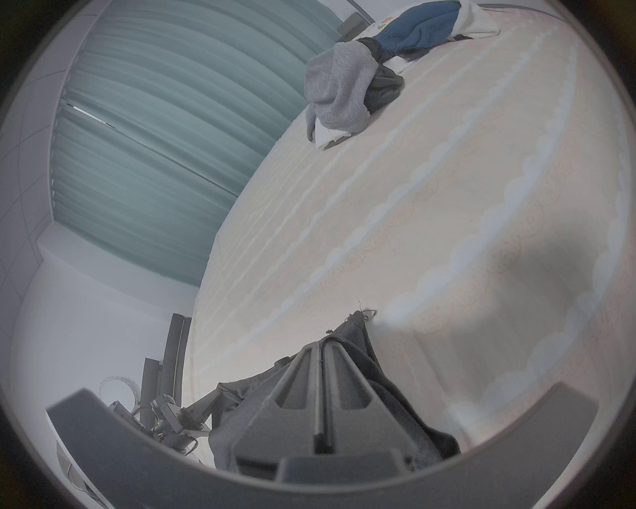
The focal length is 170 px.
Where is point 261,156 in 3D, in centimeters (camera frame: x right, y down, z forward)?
(-47.0, -81.6, 126.7)

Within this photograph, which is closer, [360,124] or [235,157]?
[360,124]

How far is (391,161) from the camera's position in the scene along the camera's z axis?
0.528ft

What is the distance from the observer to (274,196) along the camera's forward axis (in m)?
0.420

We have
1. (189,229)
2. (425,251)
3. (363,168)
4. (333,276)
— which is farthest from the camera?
(189,229)

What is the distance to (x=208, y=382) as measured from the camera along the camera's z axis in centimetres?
32.0

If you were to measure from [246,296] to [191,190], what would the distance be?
1563mm

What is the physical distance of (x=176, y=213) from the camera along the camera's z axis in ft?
4.550

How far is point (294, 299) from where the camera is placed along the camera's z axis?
0.194 metres

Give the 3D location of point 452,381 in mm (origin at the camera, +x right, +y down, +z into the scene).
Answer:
(74, 69, 65)

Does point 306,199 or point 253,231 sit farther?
point 253,231

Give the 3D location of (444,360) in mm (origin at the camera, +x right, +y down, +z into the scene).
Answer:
(72, 60, 74)

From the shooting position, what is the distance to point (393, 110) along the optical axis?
192 mm

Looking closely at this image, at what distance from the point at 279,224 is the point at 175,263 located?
226.7 cm

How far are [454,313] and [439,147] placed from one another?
0.143m

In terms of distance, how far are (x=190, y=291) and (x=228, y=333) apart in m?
2.405

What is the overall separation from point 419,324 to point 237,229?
0.669 metres

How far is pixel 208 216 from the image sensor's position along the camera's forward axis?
4.956ft

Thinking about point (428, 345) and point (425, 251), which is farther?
point (425, 251)

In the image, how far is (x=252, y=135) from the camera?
3.720 ft

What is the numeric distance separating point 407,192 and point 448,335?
116 millimetres

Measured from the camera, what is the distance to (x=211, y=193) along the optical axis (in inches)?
53.93

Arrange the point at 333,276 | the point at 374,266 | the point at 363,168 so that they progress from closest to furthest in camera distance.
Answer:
the point at 374,266 → the point at 333,276 → the point at 363,168
